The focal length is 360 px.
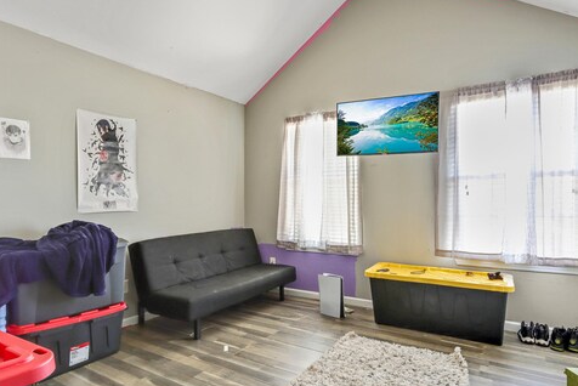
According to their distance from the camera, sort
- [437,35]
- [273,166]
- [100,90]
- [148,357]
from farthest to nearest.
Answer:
[273,166]
[437,35]
[100,90]
[148,357]

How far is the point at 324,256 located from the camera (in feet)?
13.5

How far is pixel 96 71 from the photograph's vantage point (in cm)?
296

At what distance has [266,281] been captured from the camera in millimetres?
3605

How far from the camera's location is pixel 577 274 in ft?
9.92

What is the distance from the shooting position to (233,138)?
453cm

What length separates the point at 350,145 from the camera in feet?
12.9

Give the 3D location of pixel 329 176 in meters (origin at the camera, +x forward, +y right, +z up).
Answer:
(4.05, 0.44, 0.17)

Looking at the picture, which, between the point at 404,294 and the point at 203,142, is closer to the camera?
the point at 404,294

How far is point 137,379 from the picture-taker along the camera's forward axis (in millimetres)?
2215

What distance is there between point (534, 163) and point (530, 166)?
0.04 m

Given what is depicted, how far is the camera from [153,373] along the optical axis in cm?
230

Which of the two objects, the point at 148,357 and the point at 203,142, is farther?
the point at 203,142

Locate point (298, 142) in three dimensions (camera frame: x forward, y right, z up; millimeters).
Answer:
(4206, 91, 569)

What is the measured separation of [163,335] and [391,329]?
199 cm

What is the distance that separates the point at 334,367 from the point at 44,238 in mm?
2123

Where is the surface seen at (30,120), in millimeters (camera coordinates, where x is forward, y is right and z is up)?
(2517, -1858, 518)

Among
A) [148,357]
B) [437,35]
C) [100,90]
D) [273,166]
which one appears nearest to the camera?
[148,357]

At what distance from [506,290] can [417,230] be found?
993mm

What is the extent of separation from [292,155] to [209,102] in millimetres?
1124

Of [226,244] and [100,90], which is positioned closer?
[100,90]

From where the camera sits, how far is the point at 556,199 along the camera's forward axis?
10.0 ft

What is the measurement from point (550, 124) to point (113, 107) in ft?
11.9
